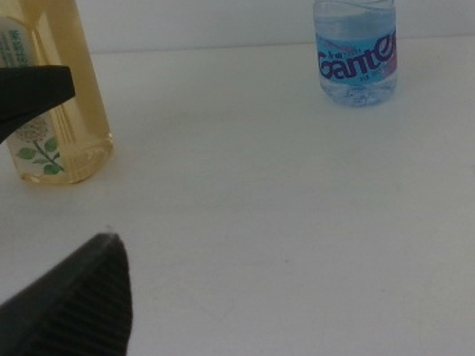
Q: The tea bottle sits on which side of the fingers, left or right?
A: Left.
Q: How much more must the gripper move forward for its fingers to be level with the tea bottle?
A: ~285 millimetres.
